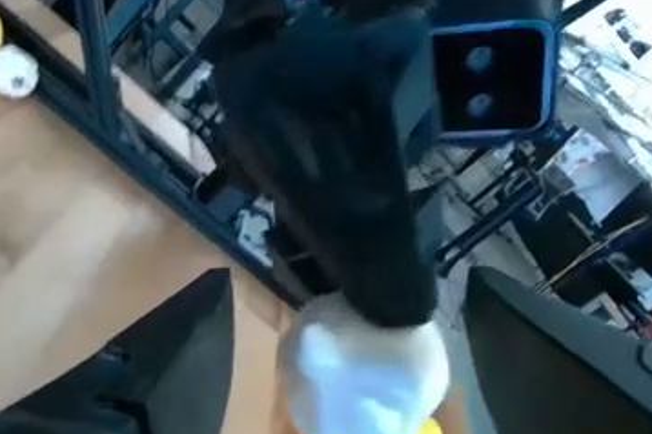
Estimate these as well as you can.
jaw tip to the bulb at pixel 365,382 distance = 23 mm
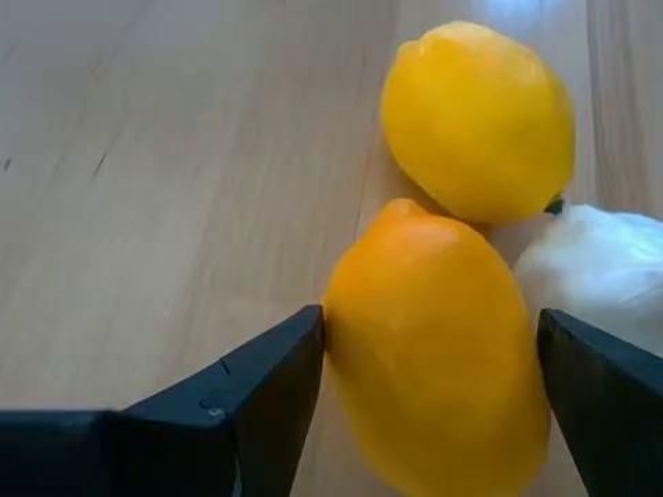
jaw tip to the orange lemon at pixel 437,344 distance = 15 mm
